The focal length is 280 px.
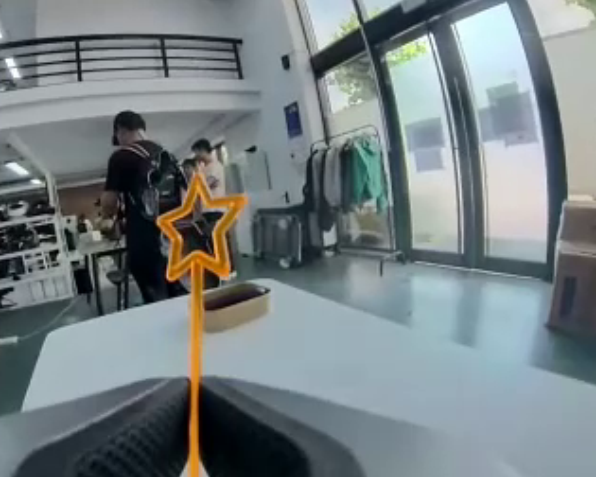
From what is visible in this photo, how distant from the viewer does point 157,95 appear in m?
3.618

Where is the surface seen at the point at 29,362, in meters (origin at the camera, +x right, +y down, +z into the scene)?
(-2.161, 1.122, 1.582)

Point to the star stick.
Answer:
[197,320]

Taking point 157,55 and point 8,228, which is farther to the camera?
point 157,55

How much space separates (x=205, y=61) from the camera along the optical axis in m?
4.341

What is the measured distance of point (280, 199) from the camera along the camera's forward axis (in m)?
4.873

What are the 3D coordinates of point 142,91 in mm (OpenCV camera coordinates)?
(-2096, -2177, 3410)

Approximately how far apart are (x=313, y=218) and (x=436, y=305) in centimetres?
221.2

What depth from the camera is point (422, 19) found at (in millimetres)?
2748

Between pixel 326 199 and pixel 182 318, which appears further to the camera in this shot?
pixel 326 199

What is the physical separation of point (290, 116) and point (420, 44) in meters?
2.067

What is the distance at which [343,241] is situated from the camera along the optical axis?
4649 millimetres

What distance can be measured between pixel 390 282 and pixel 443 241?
846 millimetres

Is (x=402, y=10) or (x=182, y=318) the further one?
(x=402, y=10)

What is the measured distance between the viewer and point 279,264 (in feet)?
13.817

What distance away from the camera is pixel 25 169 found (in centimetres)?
404.0

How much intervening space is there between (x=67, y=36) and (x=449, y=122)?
515.2cm

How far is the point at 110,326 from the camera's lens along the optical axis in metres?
0.520
